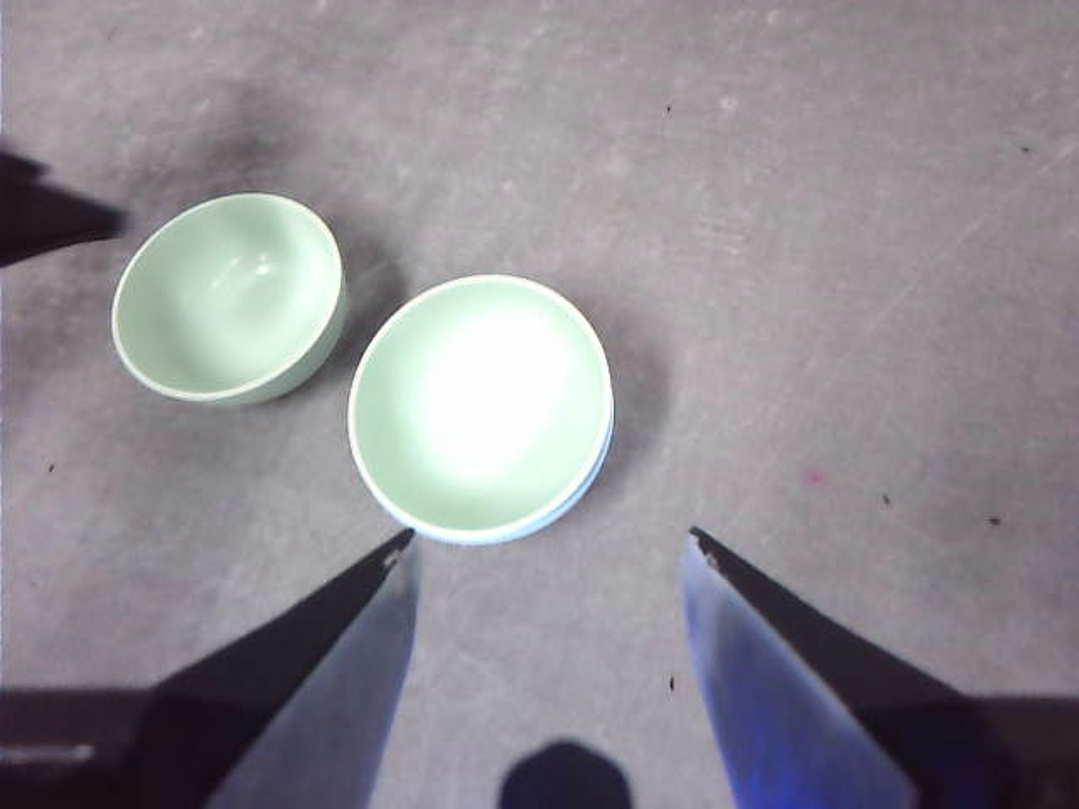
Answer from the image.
Operator: Judging by the image, how wide do you think the green bowl at (230, 295) is?
Robot: 137 mm.
